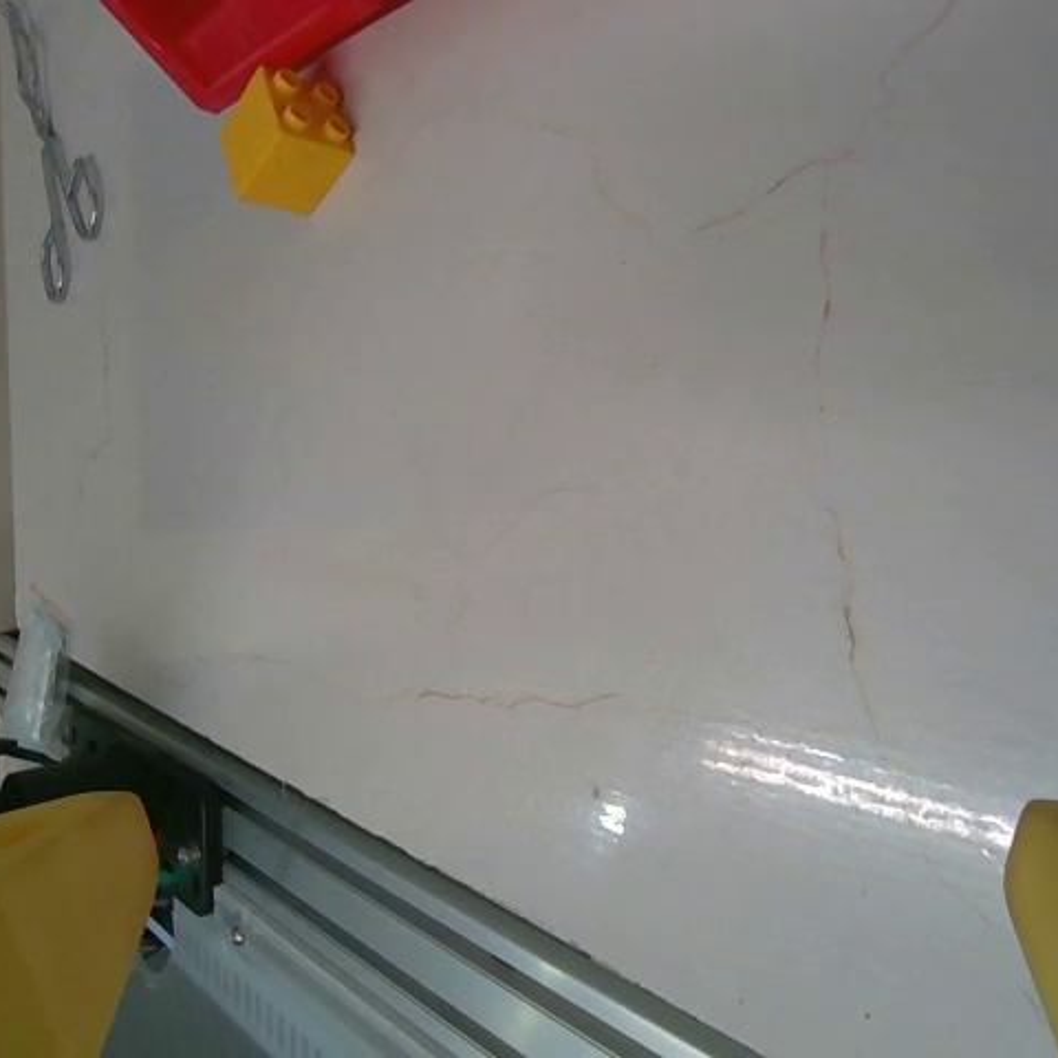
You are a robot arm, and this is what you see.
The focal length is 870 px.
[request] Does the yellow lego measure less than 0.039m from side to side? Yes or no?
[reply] no
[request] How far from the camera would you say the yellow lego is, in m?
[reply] It's roughly 0.309m from the lens.
